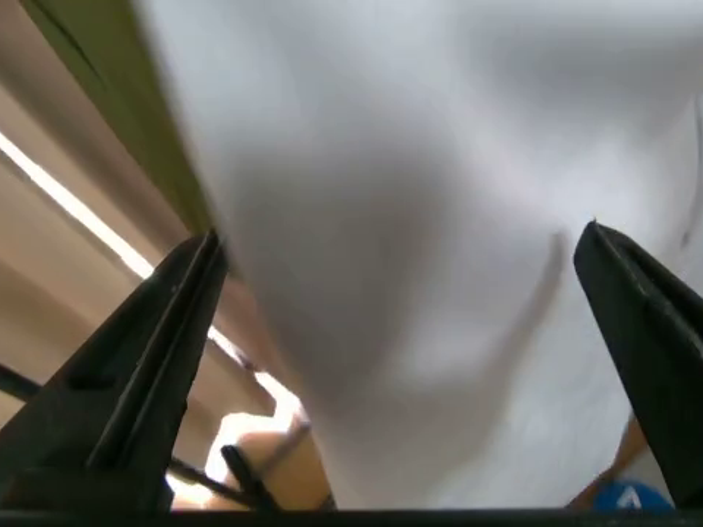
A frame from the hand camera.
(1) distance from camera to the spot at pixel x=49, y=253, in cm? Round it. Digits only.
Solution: 65
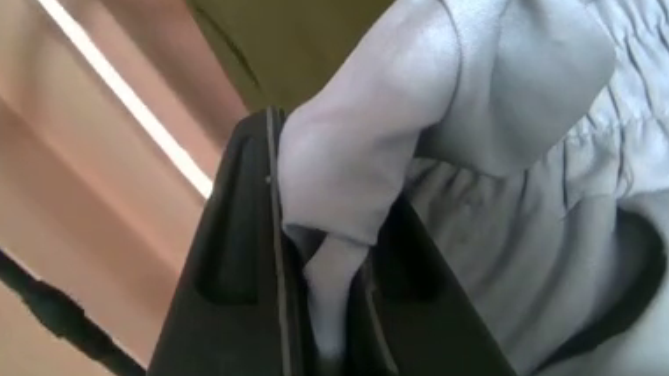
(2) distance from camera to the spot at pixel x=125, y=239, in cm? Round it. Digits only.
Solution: 69
